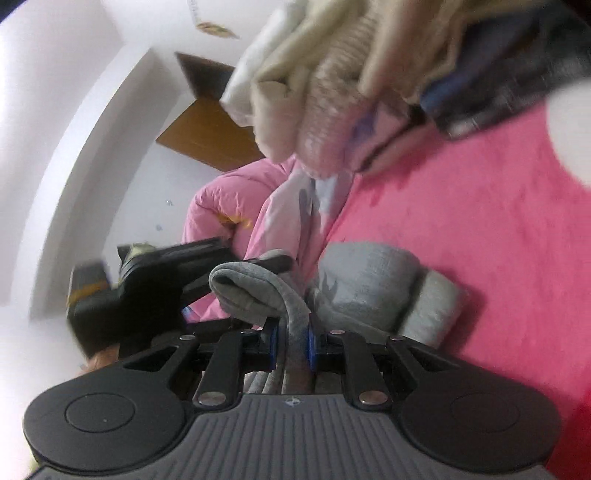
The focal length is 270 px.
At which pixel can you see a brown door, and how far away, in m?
(207, 126), 2.492 m

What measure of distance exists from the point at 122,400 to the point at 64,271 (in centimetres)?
374.6

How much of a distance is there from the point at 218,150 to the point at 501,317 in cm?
268.5

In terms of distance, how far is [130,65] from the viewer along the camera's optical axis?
5.549 feet

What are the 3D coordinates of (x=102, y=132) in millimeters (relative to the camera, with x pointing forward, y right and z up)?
(2014, -1875, 1192)

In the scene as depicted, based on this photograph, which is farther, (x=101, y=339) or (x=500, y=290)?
(x=101, y=339)

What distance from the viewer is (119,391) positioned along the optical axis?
0.170ft

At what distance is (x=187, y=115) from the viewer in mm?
2482

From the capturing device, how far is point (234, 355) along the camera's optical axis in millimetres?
79

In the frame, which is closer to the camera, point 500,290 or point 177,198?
point 500,290

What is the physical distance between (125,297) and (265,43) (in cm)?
31.6

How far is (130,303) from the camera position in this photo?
175 millimetres

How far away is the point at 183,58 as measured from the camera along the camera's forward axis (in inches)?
70.93

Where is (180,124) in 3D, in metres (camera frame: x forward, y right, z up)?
(2.429, -1.160, 1.328)

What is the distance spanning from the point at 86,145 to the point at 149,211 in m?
1.02

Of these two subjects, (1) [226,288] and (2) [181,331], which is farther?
(2) [181,331]

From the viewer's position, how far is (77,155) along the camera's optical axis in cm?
177.3

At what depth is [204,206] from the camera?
611mm
